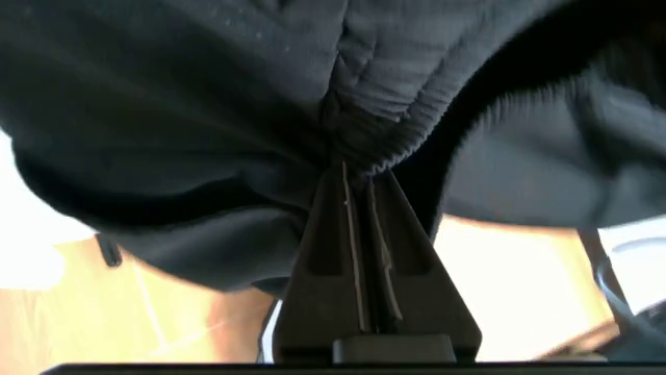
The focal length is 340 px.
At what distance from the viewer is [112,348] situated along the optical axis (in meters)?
1.111

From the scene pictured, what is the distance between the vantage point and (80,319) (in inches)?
43.86

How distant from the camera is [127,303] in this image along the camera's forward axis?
114.3cm

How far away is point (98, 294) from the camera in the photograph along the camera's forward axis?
1129 mm

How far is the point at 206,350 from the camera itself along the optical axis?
115.5 cm
